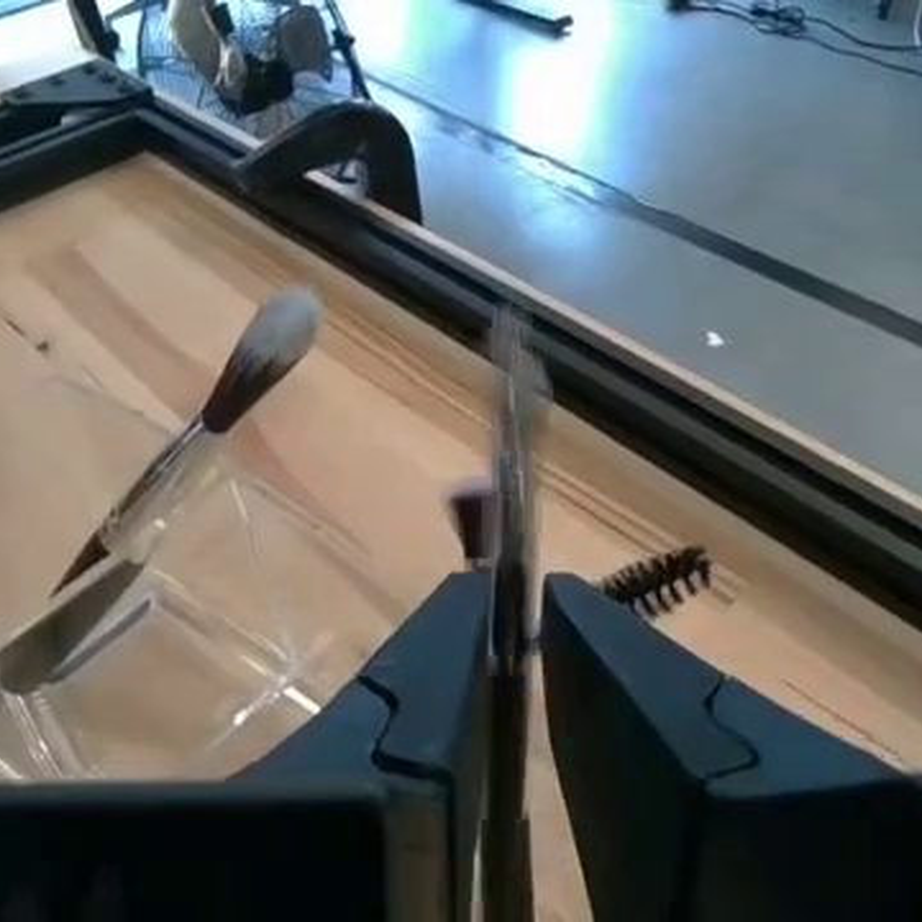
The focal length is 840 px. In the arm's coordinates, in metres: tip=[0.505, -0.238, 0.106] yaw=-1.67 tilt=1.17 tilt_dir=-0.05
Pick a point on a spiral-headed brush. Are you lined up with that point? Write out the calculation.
Spiral-headed brush: at (656, 580)
Spot straight below the gripper: (547, 894)
Gap right in the image ≈ 0.038 m
Gap up in the image ≈ 0.081 m
Image right, in the arm's axes = (cos(yaw), sin(yaw)) = (cos(-1.67), sin(-1.67)) = (-0.099, -0.995)
Image up, in the arm's axes = (-sin(yaw), cos(yaw)) = (0.995, -0.099)
Move = gap right × image right + gap up × image up = 0.038 × (-0.099, -0.995) + 0.081 × (0.995, -0.099) = (0.077, -0.046) m
New position = tip + move = (0.505, -0.238) + (0.077, -0.046) = (0.582, -0.284) m
Length of the move = √(0.077² + (-0.046)²) = 0.090 m
Lined up (within 0.02 m)? 0.090 ≥ 0.02, so no
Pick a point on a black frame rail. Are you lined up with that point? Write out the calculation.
Black frame rail: at (377, 218)
Spot straight below the gripper: (547, 894)
Gap right in the image ≈ -0.047 m
Gap up in the image ≈ 0.254 m
Image right, in the arm's axes = (cos(yaw), sin(yaw)) = (cos(-1.67), sin(-1.67)) = (-0.099, -0.995)
Image up, in the arm's axes = (-sin(yaw), cos(yaw)) = (0.995, -0.099)
Move = gap right × image right + gap up × image up = -0.047 × (-0.099, -0.995) + 0.254 × (0.995, -0.099) = (0.257, 0.022) m
New position = tip + move = (0.505, -0.238) + (0.257, 0.022) = (0.762, -0.216) m
Length of the move = √(0.257² + 0.022²) = 0.258 m
Lined up (within 0.02 m)? 0.258 ≥ 0.02, so no
